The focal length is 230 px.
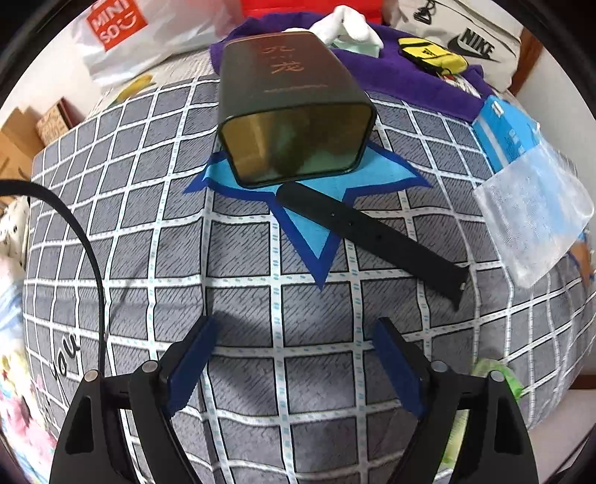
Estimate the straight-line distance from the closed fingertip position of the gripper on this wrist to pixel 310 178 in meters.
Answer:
0.089

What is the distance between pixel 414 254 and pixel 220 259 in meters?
0.110

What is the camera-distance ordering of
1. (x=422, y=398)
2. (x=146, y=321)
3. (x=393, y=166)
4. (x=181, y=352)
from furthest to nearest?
1. (x=393, y=166)
2. (x=146, y=321)
3. (x=181, y=352)
4. (x=422, y=398)

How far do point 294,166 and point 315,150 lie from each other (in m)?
0.017

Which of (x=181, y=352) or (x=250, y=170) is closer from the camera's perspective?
(x=181, y=352)

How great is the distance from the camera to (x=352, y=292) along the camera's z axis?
11.9 cm

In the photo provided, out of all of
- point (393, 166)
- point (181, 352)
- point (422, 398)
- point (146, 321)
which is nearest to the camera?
point (422, 398)

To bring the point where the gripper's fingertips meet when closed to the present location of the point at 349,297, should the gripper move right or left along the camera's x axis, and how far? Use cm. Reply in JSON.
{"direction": "right", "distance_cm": 3.0}

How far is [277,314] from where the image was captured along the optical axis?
0.117 m

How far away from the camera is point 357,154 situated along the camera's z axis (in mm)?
128

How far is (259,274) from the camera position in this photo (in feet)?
0.403

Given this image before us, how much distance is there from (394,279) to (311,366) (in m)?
0.066

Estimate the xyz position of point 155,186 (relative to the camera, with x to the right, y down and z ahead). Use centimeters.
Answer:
(-10.4, -5.4, 14.3)

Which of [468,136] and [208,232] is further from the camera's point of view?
[468,136]

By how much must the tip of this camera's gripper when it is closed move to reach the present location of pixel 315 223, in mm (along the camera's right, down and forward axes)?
(13, -55, 2)

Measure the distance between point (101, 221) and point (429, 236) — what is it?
0.245 m

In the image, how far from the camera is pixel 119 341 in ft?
0.361

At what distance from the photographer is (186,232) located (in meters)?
0.130

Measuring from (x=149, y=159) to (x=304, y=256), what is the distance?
0.152 meters

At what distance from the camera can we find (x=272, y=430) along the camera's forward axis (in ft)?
0.316

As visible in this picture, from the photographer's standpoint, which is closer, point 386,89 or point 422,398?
point 422,398

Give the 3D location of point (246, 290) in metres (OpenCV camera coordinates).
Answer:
(-0.026, 0.017, 0.120)

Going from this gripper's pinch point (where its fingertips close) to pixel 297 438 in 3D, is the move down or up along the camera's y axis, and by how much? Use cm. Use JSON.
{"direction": "down", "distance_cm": 6.2}

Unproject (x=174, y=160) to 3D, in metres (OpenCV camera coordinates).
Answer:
(-0.092, -0.076, 0.147)

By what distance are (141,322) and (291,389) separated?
96mm

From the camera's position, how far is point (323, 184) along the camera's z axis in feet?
0.466

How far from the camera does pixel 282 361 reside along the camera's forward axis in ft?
0.362
